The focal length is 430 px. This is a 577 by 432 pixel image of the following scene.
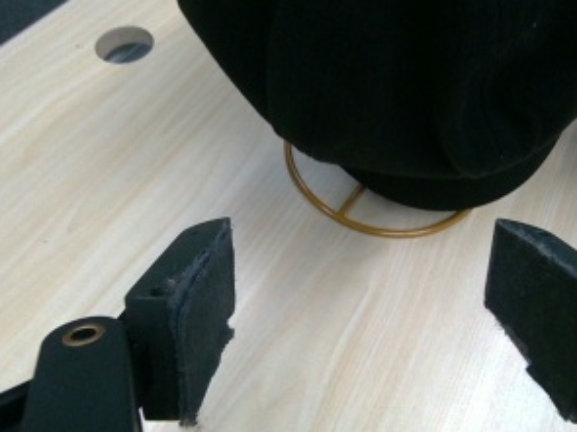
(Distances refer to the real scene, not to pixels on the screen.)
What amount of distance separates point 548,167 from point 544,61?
202 mm

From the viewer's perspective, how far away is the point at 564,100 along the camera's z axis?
0.532 feet

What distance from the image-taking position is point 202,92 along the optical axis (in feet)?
1.203

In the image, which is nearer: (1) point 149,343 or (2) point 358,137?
(1) point 149,343

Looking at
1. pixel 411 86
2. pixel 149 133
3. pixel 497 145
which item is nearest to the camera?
pixel 411 86

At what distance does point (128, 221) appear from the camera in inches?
11.99

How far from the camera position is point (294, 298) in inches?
10.79

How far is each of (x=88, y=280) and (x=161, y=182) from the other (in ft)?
0.273

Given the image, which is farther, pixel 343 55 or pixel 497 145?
pixel 497 145

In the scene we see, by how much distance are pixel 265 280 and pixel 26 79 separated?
27.4 centimetres

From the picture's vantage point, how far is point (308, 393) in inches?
9.64

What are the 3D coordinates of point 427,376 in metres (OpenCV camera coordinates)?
(0.084, 0.096, 0.247)

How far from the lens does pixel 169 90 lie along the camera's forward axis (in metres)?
0.368

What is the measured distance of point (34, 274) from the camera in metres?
0.286

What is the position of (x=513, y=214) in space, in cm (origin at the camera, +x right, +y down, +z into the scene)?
(16.7, -0.1, 30.1)

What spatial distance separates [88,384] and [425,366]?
23.2 cm

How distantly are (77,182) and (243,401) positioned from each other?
0.198 meters

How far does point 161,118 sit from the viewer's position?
1.156 ft

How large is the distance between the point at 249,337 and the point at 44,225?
163 mm

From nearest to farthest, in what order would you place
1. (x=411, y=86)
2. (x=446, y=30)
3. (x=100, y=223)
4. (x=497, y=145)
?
(x=446, y=30) < (x=411, y=86) < (x=497, y=145) < (x=100, y=223)

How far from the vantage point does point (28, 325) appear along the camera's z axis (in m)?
0.270

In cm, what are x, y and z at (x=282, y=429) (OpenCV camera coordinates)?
(-0.3, 11.9, 23.6)

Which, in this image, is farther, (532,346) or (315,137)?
(315,137)
